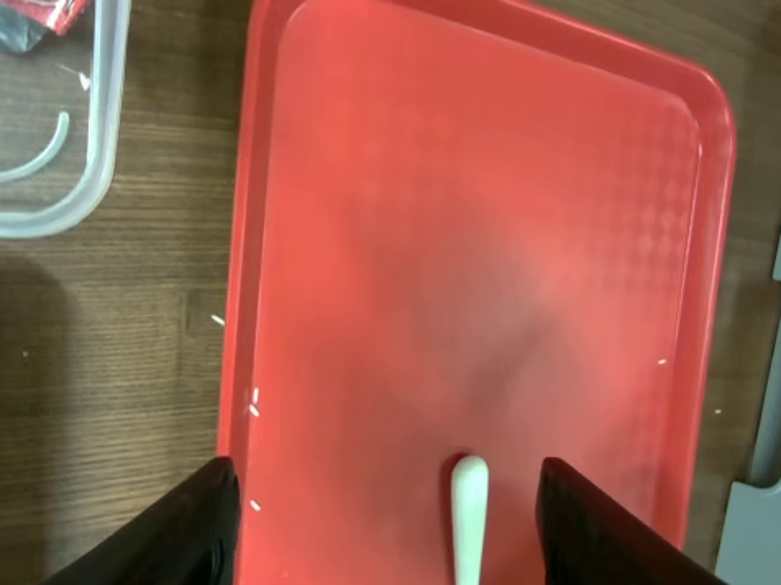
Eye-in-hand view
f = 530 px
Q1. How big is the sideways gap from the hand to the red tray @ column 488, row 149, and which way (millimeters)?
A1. 49 mm to the right

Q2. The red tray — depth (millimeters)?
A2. Around 273 mm

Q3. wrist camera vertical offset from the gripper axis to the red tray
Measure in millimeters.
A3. 20 mm up

